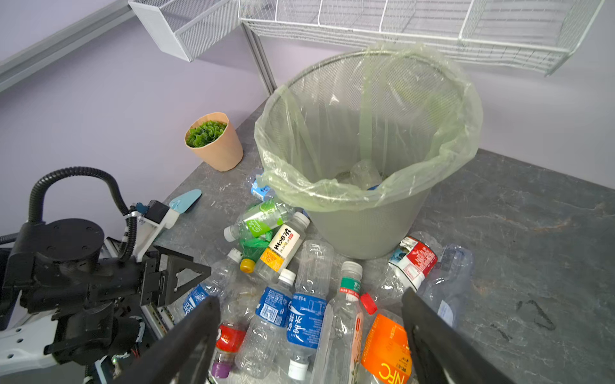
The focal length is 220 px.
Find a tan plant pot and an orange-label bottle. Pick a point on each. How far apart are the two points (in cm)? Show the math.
Tan plant pot: at (221, 154), depth ≈ 61.6 cm
Orange-label bottle: at (387, 362), depth ≈ 31.9 cm
Difference across the image ≈ 49.4 cm
Depth difference = 61.6 - 31.9 = 29.7 cm
Total distance = sqrt(difference across the image^2 + depth difference^2) = sqrt(49.4^2 + 29.7^2) = 57.6 cm
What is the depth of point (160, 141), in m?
0.637
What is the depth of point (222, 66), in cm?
71.8
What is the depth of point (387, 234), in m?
0.336
